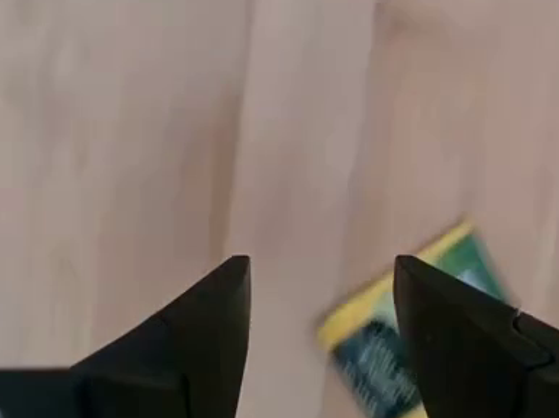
> For the gripper to line up with the green-and-yellow sachet at pixel <372, 365>, what vertical move in the gripper's own frame is needed (millimetres)? No need to be exact. Reply in plain English.
I'd say 71 mm down.
> How far forward of the tool tip is the green-and-yellow sachet at pixel <372, 365>, along the tool axis (millimetres)? No need to be exact. Reply in plain English.
56 mm or so.
> Can you see if the green-and-yellow sachet at pixel <372, 365> is left of the fingertips?
Nope.
